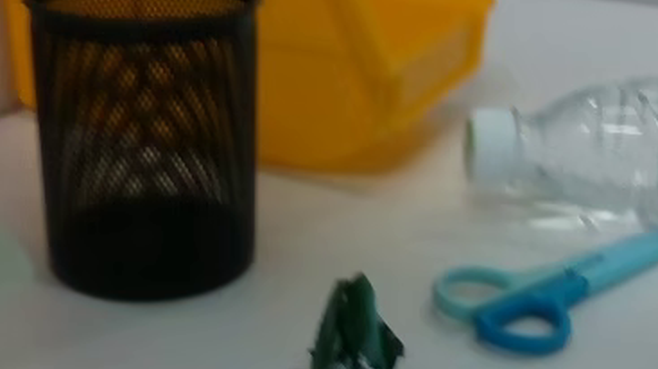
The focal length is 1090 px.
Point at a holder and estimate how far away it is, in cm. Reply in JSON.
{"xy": [142, 126], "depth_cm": 35.7}
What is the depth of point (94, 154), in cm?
36.2
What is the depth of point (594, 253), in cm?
40.7
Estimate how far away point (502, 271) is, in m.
0.39
